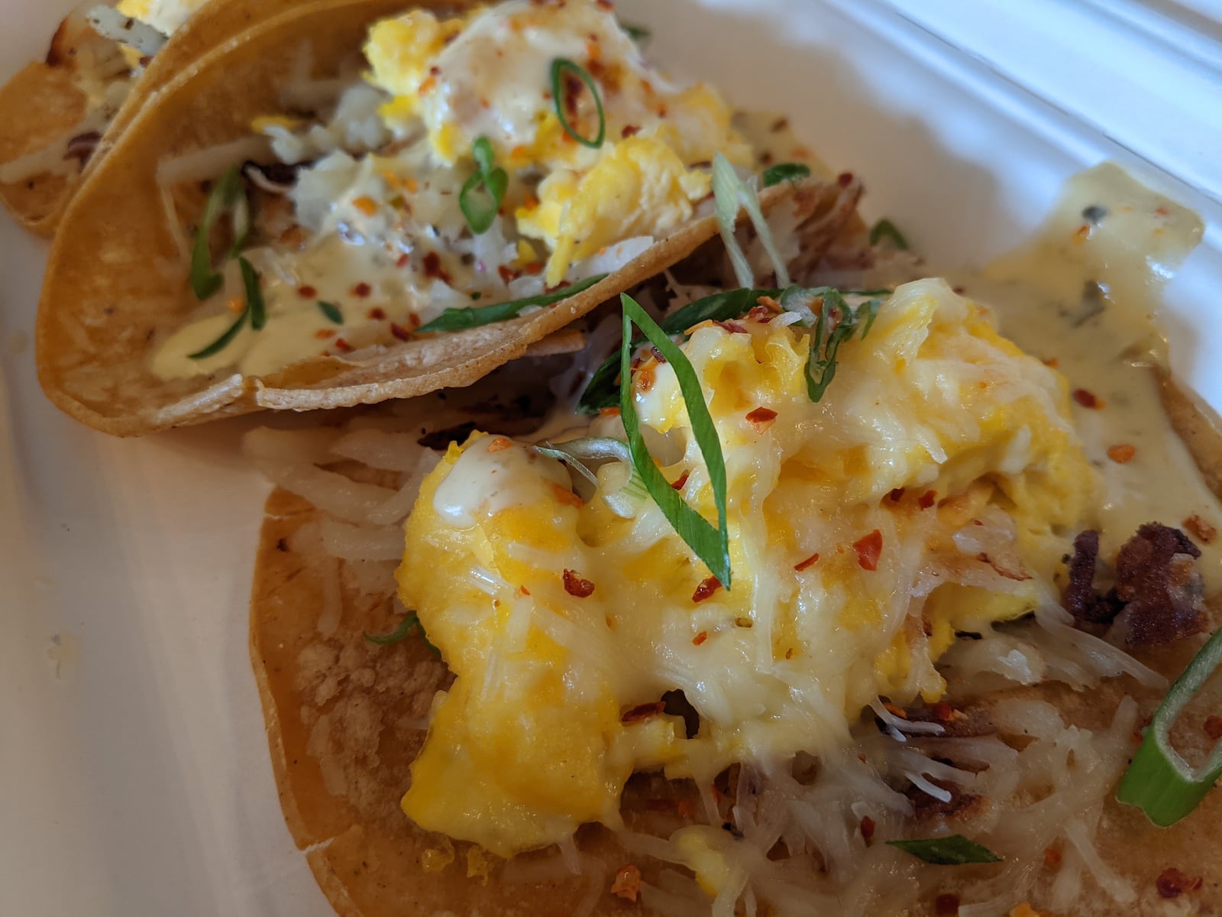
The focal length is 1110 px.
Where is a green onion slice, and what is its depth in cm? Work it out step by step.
Location: (703, 435)
Edge pixels: (627, 293), (722, 584)
Apparent size = √((722 − 627)² + (584 − 293)²) = 306 px
Actual size ≈ 3.1 cm
Distance = focal length × actual size / apparent size = 1110 × 3.1 / 306 = 11.2 cm
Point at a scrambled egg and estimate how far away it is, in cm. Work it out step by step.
Location: (804, 544)
Edge pixels: (403, 798), (1063, 397)
Apparent size = √((1063 − 403)² + (798 − 397)²) = 772 px
Actual size ≈ 8.4 cm
Distance = focal length × actual size / apparent size = 1110 × 8.4 / 772 = 12.1 cm
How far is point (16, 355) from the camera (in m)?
0.150
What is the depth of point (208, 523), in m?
0.145
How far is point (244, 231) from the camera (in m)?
0.158
